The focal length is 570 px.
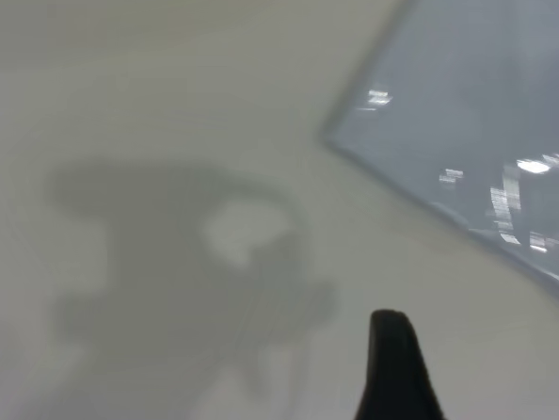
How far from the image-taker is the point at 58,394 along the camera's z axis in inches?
12.77

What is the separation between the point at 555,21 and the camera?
386mm

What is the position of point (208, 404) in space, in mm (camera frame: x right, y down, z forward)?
(-42, 114, 339)

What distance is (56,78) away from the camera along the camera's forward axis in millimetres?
333

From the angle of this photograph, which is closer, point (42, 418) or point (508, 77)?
point (42, 418)

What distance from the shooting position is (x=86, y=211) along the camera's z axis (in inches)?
13.07

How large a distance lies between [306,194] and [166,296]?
0.339 ft

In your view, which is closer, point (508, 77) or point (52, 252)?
point (52, 252)

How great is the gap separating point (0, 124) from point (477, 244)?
29.4 cm

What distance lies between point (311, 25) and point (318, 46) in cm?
1.3

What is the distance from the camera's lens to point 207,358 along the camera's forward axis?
0.340 m

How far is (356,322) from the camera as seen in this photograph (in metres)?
0.117

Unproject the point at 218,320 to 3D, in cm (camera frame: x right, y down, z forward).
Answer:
(-3.6, 6.6, 34.2)

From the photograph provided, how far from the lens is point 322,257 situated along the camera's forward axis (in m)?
0.354

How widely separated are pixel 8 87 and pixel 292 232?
0.179 meters

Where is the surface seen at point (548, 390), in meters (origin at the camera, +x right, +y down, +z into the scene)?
(0.177, 0.119, 0.377)

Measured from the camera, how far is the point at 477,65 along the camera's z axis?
1.235 feet

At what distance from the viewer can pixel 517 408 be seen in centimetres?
37.3

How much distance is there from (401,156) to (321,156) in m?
0.052

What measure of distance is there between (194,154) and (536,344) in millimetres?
253
